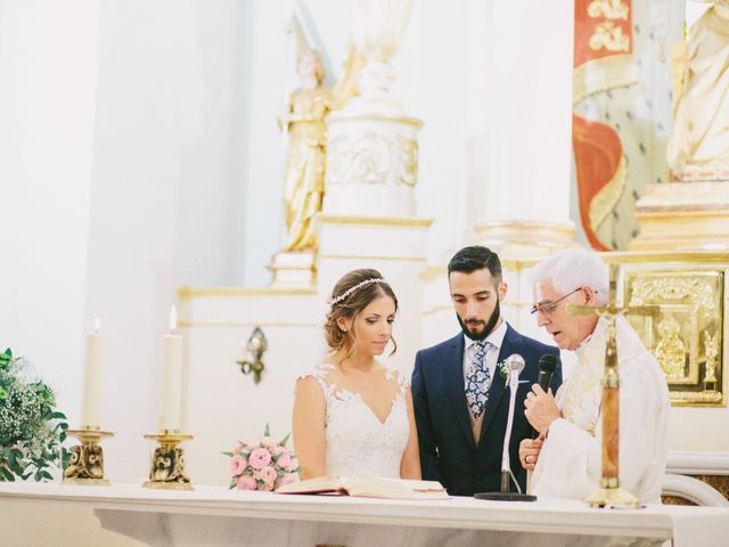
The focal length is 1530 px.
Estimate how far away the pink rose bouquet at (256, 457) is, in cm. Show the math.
Edge pixels: (223, 454), (293, 454)
True span ~ 17.4 cm
Span in the image = 293 - 223 = 70 px
Distance from the camera = focal length * true span / span in the image = 1530 * 17.4 / 70 = 380.3 cm
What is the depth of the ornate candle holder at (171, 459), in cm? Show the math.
Edge pixels: (168, 430), (168, 488)
True span ~ 13.9 cm
Span in the image = 488 - 430 = 58 px
Distance from the camera = focal length * true span / span in the image = 1530 * 13.9 / 58 = 366.7 cm
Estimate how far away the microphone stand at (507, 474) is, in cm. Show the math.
Edge pixels: (510, 355), (507, 501)
True span ~ 34.1 cm
Span in the image = sqrt((510 - 507)**2 + (501 - 355)**2) = 146 px
Distance from the camera = focal length * true span / span in the image = 1530 * 34.1 / 146 = 357.3 cm
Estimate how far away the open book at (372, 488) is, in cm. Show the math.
Edge pixels: (277, 488), (448, 496)
True span ~ 37.6 cm
Span in the image = sqrt((448 - 277)**2 + (496 - 488)**2) = 171 px
Distance from the camera = focal length * true span / span in the image = 1530 * 37.6 / 171 = 336.4 cm
